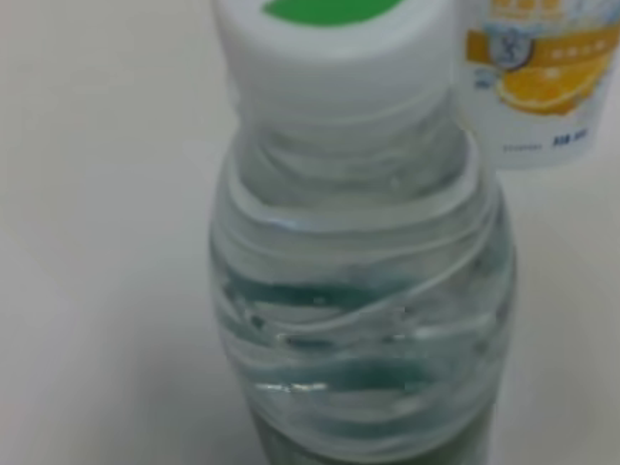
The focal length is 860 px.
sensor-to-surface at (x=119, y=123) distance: 32.1 cm.
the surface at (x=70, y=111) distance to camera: 32.5 cm.
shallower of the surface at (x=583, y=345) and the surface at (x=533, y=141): The surface at (x=583, y=345).
